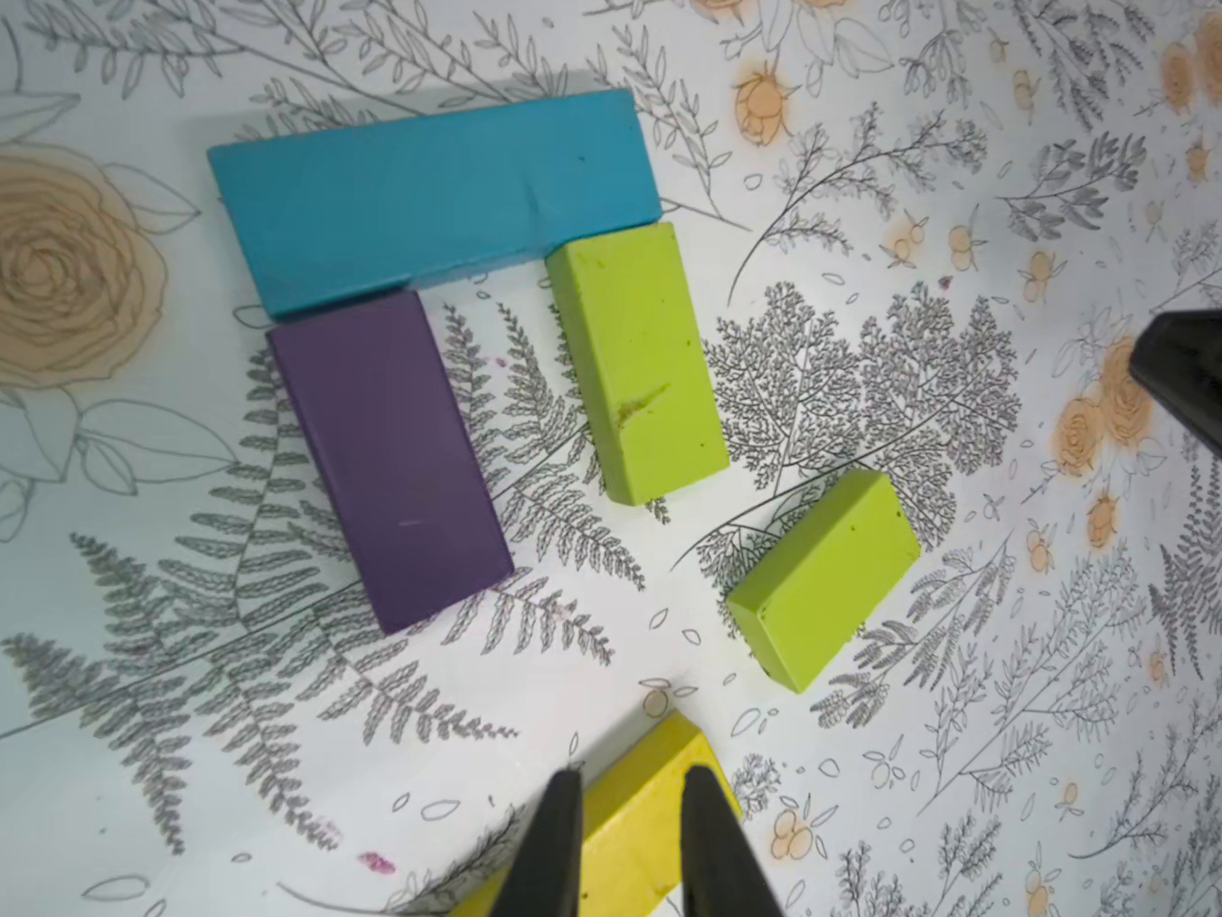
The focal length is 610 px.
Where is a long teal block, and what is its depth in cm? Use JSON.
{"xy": [424, 200], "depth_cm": 12.4}
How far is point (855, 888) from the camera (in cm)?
20.0
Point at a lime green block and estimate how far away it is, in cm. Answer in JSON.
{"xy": [616, 276], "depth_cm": 14.2}
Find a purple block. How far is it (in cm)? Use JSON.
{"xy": [363, 370], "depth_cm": 11.9}
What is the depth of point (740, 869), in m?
0.07
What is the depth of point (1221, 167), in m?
0.30
